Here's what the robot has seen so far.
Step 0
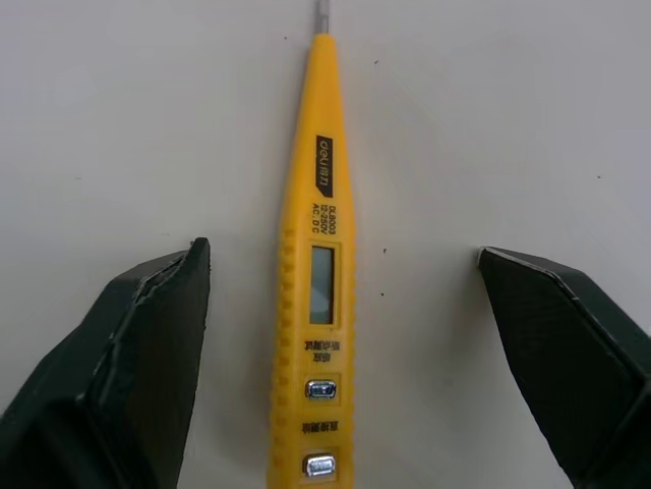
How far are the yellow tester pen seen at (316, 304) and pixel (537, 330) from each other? 44 mm
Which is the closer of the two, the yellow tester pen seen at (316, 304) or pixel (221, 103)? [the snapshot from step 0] The yellow tester pen seen at (316, 304)
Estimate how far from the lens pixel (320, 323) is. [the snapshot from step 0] 86 mm
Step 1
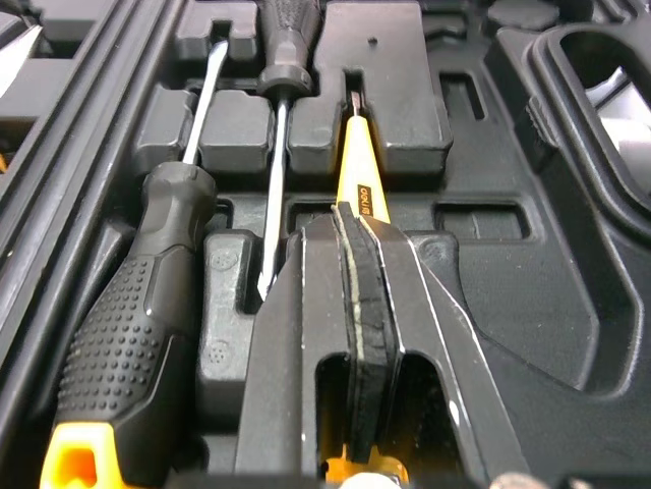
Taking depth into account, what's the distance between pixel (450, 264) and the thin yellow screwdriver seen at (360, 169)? 39 mm
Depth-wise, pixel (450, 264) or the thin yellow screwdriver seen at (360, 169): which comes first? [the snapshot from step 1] Pixel (450, 264)
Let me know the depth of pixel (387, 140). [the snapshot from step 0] 107 mm
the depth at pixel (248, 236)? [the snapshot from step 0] 101 mm
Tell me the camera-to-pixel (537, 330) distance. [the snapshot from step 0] 76 mm
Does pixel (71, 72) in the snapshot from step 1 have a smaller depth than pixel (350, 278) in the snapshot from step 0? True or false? False
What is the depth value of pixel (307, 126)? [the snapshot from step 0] 97 mm
